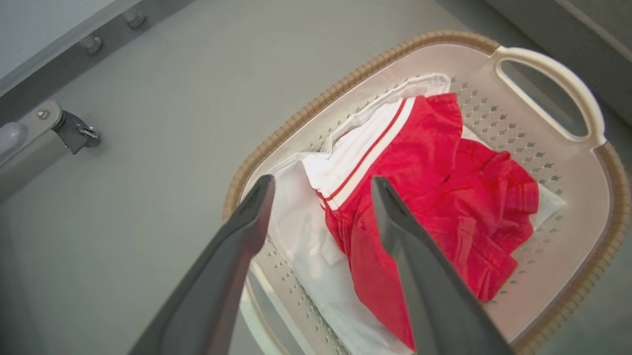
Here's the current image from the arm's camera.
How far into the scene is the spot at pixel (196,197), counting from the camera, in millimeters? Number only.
371
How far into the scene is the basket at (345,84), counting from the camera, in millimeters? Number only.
247
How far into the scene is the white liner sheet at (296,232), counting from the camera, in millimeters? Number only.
278
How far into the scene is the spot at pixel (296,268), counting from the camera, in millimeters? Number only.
261
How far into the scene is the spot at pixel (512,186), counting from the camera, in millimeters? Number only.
226
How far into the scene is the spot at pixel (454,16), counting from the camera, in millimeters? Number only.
406
